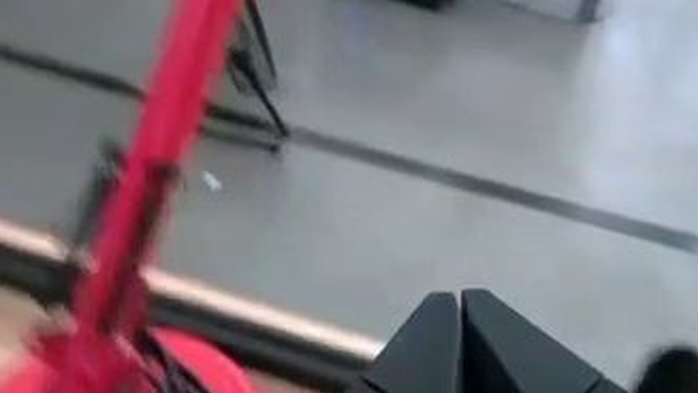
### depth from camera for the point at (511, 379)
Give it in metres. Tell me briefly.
Its depth is about 0.07 m.

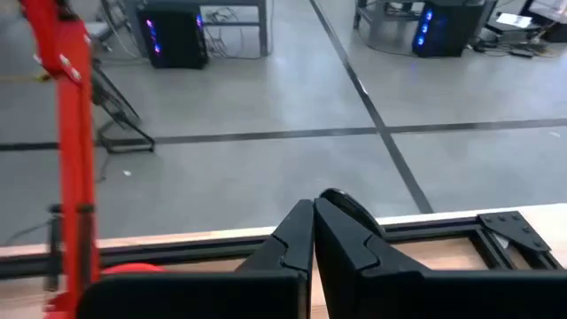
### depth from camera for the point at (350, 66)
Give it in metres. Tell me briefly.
Its depth is about 2.68 m.

